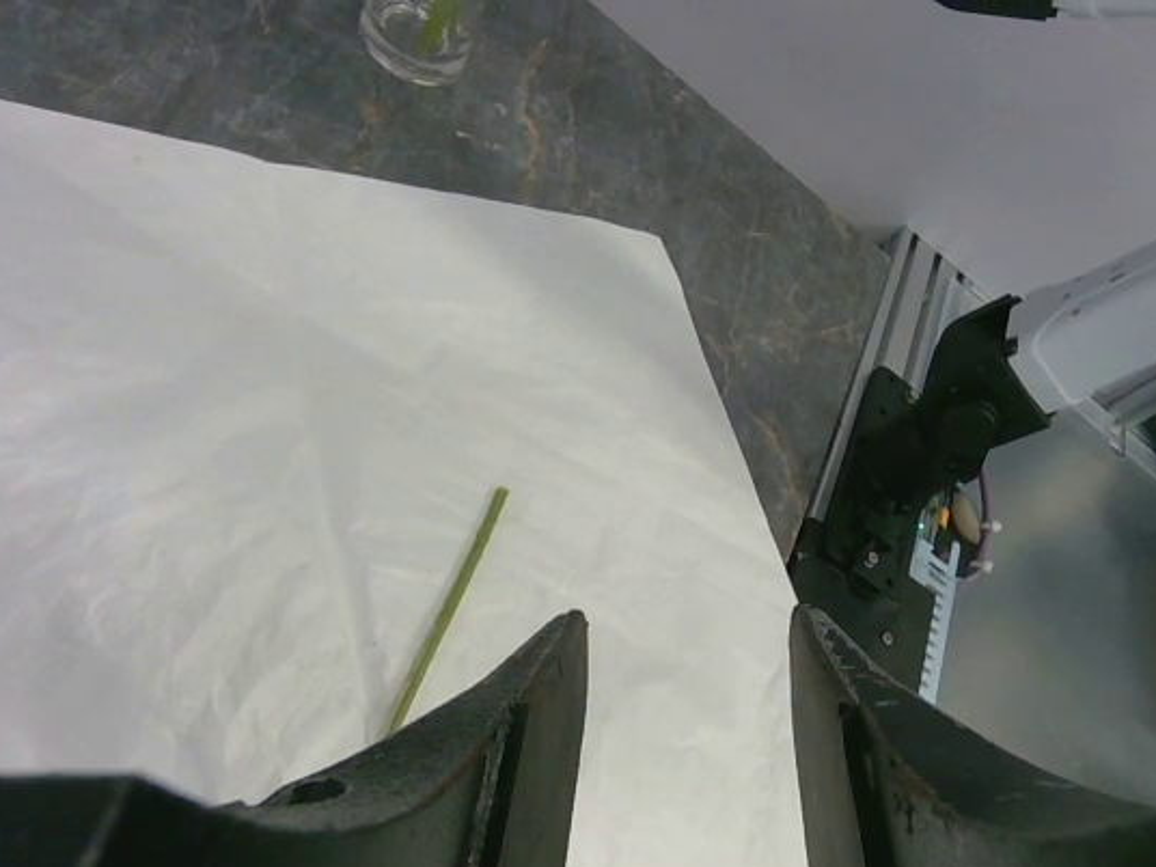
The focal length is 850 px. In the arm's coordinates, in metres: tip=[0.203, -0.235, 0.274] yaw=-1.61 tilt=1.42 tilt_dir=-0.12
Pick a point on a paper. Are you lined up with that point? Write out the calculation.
Paper: pixel (274, 378)
Where the gripper would land if lowered vertically: (386, 841)
Offset right in the image ≈ -0.090 m
Offset up in the image ≈ 0.207 m
Image right, in the arm's axes = (cos(yaw), sin(yaw)) = (cos(-1.61), sin(-1.61)) = (-0.039, -0.999)
Image up, in the arm's axes = (-sin(yaw), cos(yaw)) = (0.999, -0.039)
Move = offset right · image right + offset up · image up = -0.090 · (-0.039, -0.999) + 0.207 · (0.999, -0.039) = (0.210, 0.082) m
New position = tip + move = (0.203, -0.235) + (0.210, 0.082) = (0.413, -0.153) m
Distance to move = √(0.210² + 0.082²) = 0.225 m
Lined up (within 0.02 m)? 0.225 ≥ 0.02, so no
